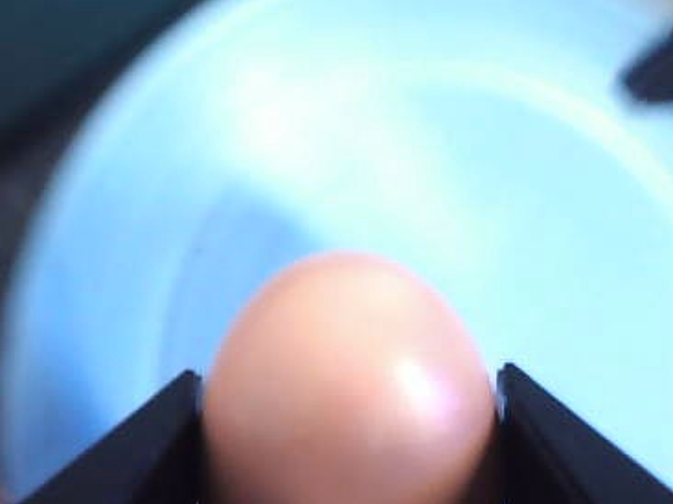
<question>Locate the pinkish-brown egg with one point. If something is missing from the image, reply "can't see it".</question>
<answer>[350, 438]</answer>
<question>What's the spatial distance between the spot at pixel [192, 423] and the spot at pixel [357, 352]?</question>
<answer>It's about 0.026m.</answer>
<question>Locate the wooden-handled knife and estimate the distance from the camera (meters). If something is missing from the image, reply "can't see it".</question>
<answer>can't see it</answer>
